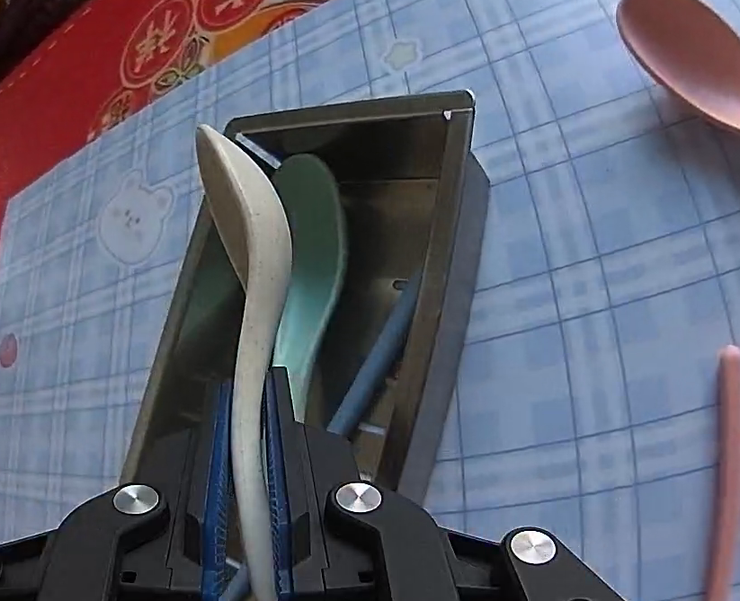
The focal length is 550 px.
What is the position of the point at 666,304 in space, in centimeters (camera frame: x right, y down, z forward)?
(8.7, 0.2, 14.5)

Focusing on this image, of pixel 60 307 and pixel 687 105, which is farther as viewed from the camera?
pixel 60 307

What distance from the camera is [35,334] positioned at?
0.293 meters

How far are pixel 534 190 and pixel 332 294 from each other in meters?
0.075

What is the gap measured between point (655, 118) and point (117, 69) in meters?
0.344

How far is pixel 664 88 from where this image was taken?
15.9 centimetres

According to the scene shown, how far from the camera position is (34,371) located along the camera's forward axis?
284mm

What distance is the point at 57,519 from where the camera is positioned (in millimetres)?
238

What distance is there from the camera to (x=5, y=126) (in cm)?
43.2

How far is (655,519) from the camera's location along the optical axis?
129 mm

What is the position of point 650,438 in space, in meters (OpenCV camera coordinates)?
(0.079, 0.038, 0.137)

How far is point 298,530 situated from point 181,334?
116 mm

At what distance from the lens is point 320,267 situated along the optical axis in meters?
0.184

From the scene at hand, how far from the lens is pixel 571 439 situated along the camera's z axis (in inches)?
5.83

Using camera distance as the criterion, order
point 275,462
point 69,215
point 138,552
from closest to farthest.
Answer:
1. point 138,552
2. point 275,462
3. point 69,215

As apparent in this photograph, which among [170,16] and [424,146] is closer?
[424,146]

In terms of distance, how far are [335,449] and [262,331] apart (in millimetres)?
32
